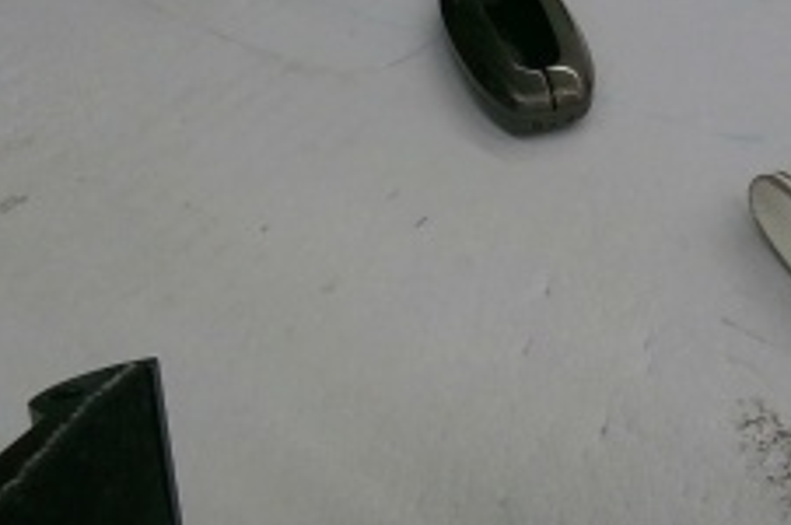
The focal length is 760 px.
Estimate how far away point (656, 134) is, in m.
0.226
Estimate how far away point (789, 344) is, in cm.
17.5
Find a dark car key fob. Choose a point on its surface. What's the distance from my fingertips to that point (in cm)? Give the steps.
Where the fingertips would meet: at (511, 400), depth ~ 11.2 cm
Dark car key fob: at (519, 50), depth ~ 23.3 cm
Ahead = object depth - fingertip depth = 23.3 - 11.2 = 12.1 cm
Right of the fingertips ~ 1.2 cm
Down from the fingertips ~ -10.0 cm
Total distance = sqrt(ahead**2 + right**2 + down**2) = sqrt(12.1**2 + 1.2**2 + (-10.0)**2) = 15.7 cm
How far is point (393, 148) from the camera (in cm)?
23.0
